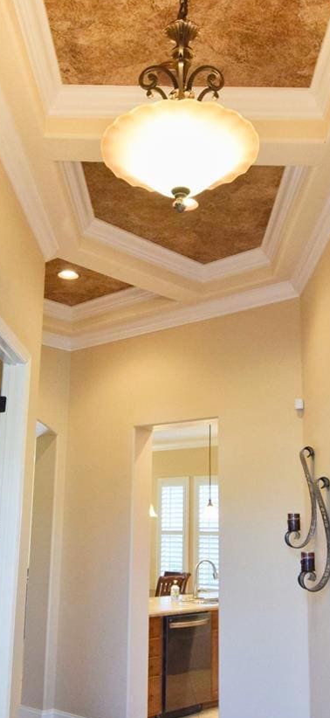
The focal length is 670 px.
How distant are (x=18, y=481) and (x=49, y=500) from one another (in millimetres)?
2386

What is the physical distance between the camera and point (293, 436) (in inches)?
171

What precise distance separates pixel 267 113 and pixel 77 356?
333 cm

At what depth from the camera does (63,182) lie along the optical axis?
348 cm

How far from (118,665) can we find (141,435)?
173 centimetres

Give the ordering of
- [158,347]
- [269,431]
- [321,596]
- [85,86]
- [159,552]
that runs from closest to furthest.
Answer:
[85,86] → [321,596] → [269,431] → [158,347] → [159,552]

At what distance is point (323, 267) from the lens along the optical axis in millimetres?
3761

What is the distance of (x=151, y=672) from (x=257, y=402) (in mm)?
2487

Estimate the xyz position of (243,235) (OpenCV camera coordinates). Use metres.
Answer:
(0.51, -0.80, 4.31)

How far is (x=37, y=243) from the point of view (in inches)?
146

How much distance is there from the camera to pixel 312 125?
9.76ft

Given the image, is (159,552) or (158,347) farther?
(159,552)

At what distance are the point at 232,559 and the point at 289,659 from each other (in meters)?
0.71

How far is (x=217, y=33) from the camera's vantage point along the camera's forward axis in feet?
8.67

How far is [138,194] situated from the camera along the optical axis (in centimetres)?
381

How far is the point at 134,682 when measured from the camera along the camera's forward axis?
489cm

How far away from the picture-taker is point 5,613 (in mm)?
3062

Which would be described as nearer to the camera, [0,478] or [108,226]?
[0,478]

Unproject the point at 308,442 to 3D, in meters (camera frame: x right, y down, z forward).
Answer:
(0.90, 0.52, 4.13)

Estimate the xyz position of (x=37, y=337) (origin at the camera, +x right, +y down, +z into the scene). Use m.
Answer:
(-0.70, -0.12, 3.71)

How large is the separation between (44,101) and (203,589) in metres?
8.17

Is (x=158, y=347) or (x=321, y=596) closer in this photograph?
(x=321, y=596)

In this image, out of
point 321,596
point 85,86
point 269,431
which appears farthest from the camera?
point 269,431
